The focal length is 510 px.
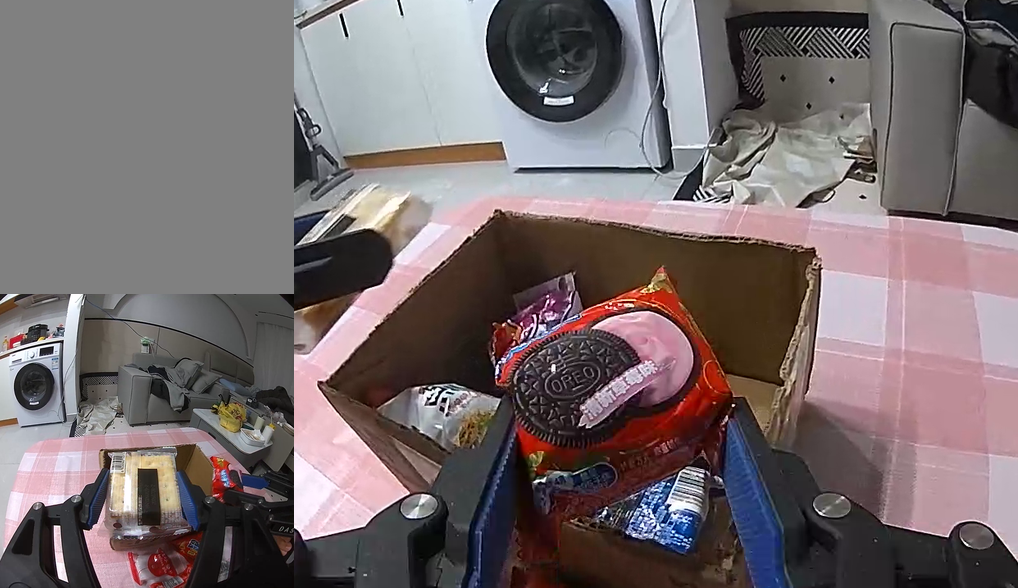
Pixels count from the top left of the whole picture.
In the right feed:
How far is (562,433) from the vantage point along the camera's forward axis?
0.098 meters

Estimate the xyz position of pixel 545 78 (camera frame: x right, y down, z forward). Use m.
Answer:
(-0.411, -0.819, 1.757)

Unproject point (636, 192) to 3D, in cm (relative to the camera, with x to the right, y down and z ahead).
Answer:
(-6.9, -36.3, 179.5)

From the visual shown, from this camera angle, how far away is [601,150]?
74.71 inches

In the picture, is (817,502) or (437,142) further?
(437,142)

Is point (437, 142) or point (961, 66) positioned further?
point (437, 142)

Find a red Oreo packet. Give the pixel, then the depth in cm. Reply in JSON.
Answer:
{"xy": [613, 386], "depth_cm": 10.4}

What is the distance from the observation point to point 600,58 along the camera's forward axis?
1590mm

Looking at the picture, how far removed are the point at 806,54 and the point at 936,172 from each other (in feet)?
3.014

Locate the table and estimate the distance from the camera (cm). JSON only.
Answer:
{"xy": [970, 378], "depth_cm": 31.3}

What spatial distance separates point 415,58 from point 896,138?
197.5 centimetres

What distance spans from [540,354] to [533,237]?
0.227 metres

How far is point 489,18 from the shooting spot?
161.1 centimetres

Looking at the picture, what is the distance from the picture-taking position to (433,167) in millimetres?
2294

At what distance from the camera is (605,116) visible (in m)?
1.802

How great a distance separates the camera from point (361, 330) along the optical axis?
45.0 centimetres

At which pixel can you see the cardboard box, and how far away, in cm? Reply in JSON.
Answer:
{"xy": [650, 246], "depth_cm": 29.5}

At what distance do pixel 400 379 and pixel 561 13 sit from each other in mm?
1685

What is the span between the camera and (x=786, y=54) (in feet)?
6.270

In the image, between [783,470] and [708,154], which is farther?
[708,154]
